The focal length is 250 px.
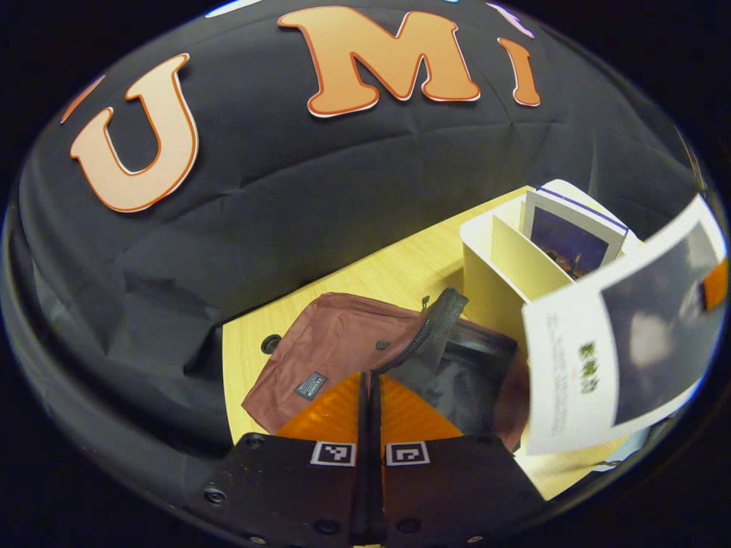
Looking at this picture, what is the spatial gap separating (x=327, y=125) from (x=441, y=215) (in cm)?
39.4

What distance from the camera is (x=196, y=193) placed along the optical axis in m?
0.31

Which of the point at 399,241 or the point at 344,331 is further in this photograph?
the point at 399,241

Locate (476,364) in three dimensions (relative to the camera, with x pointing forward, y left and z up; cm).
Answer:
(30.6, -16.2, -14.8)

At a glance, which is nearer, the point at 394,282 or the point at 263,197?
the point at 263,197

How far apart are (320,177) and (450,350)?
0.39 meters

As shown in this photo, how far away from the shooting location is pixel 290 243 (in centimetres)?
47.1

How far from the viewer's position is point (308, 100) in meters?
0.28

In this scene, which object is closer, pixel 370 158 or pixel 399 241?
pixel 370 158

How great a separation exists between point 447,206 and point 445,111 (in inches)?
11.18

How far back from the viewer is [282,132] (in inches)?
12.09

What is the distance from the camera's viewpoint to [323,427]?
81mm

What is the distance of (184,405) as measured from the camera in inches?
14.08

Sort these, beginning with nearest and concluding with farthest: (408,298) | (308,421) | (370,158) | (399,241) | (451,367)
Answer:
(308,421)
(451,367)
(370,158)
(408,298)
(399,241)

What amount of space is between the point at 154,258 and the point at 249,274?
0.21m

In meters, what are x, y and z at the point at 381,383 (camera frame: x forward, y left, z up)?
(0.122, -0.009, -0.069)

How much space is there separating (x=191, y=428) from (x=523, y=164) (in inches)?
49.09

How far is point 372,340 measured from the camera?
367 millimetres

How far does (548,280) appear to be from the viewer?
29.0 centimetres

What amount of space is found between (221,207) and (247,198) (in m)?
0.05

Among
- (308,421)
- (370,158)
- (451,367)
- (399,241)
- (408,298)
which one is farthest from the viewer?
(399,241)

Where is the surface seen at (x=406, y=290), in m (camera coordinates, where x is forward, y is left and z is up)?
(0.522, -0.090, -0.040)

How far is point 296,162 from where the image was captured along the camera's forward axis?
0.36 meters
